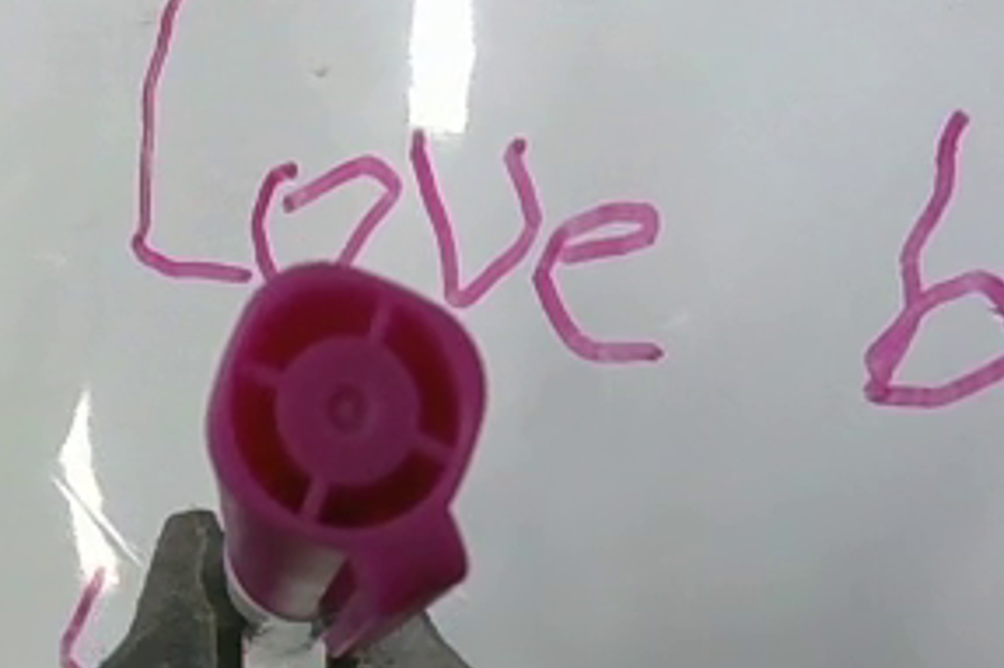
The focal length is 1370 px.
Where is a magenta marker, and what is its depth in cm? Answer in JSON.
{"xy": [344, 403], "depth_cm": 6.5}
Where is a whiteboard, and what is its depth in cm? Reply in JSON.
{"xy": [953, 320], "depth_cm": 17.3}
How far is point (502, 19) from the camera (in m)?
0.195
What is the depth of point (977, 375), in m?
0.173
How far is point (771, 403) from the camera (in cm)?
18.4
